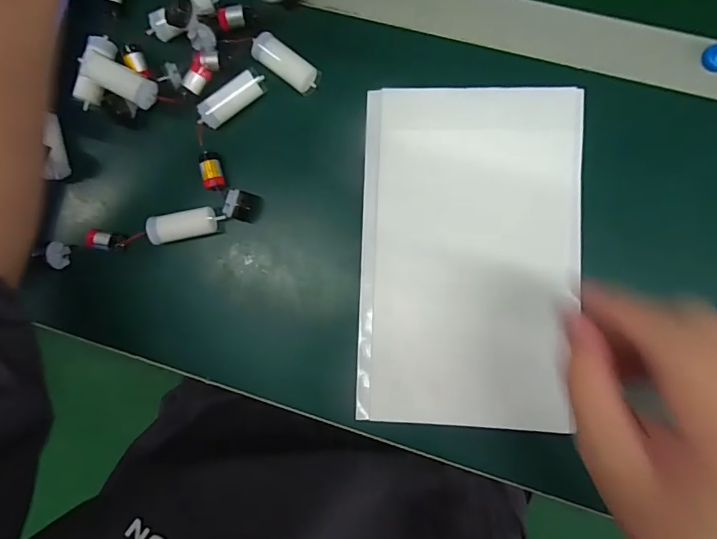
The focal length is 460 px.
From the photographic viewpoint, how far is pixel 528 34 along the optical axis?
33.3 centimetres

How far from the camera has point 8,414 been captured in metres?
0.22

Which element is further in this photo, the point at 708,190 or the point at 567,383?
the point at 708,190

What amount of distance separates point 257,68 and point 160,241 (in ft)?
0.48

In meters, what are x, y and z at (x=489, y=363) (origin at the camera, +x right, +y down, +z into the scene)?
(0.088, 0.064, 0.325)

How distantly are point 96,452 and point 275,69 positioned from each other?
375 mm

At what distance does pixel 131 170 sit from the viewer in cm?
37.2

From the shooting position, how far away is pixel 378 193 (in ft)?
1.10

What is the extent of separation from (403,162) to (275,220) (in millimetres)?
104

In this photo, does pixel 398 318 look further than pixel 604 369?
Yes

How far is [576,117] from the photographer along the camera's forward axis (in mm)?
330

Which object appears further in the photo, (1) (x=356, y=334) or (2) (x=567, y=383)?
(1) (x=356, y=334)

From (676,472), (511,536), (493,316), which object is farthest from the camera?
(511,536)

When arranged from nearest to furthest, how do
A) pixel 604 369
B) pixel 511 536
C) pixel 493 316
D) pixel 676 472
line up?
1. pixel 676 472
2. pixel 604 369
3. pixel 493 316
4. pixel 511 536

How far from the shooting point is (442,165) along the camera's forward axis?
333 millimetres

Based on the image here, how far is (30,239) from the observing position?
0.26 metres

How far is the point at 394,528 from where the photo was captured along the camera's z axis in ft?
1.00

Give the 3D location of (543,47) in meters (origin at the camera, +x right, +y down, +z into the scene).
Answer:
(0.131, -0.159, 0.333)

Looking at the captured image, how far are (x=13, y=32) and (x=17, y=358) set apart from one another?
16.6cm

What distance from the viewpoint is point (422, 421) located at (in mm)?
324

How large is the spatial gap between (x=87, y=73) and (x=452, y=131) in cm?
27.4

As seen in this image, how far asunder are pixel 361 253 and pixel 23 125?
0.22 meters

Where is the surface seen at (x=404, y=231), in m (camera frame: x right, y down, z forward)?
(0.033, -0.028, 0.337)
